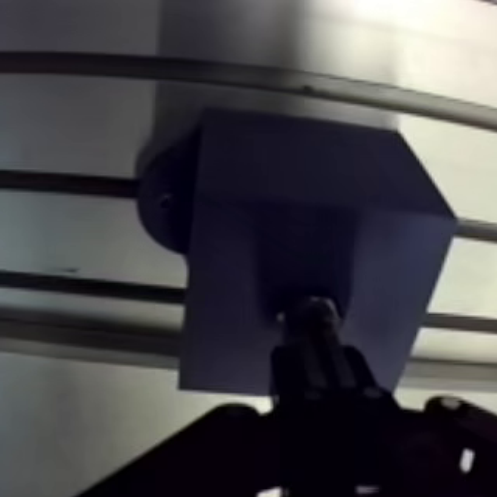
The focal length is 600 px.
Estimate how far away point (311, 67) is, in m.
0.199
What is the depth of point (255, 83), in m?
0.208
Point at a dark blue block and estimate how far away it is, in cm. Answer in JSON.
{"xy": [322, 218], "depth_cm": 15.8}
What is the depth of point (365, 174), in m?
0.173
